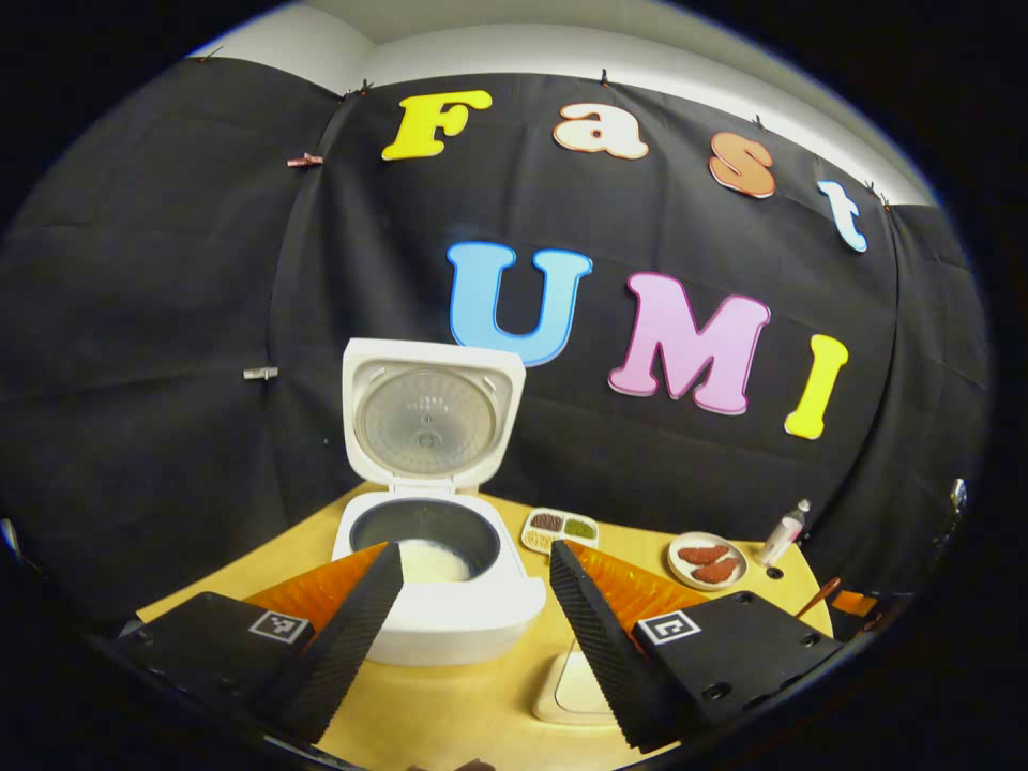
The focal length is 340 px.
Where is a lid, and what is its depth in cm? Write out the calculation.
Pixel: (429, 392)
Edges: (343, 410), (514, 419)
Span in pixels = √((514 − 343)² + (419 − 410)²) = 171 px
Real span ≈ 24.2 cm
Depth = focal length × real span ÷ span in pixels = 340 × 24.2 ÷ 171 = 48.1 cm
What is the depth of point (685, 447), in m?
0.69
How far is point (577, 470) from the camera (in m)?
0.78
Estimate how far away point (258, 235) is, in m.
0.70
